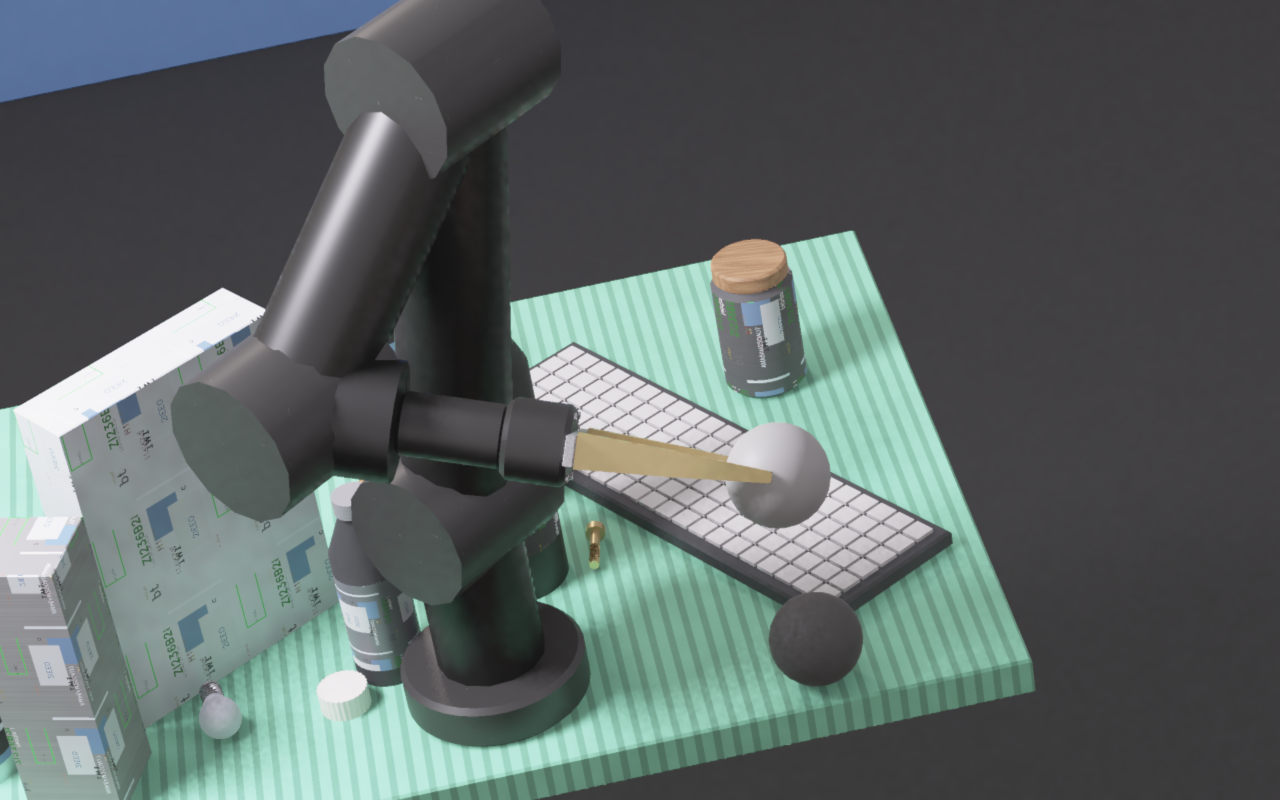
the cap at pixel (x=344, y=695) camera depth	8.3 ft
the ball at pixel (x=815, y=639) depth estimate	8.0 ft
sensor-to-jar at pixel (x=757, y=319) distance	9.0 ft
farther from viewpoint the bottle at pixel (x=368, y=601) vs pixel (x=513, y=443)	the bottle at pixel (x=368, y=601)
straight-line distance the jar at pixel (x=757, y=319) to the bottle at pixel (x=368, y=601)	1.4 ft
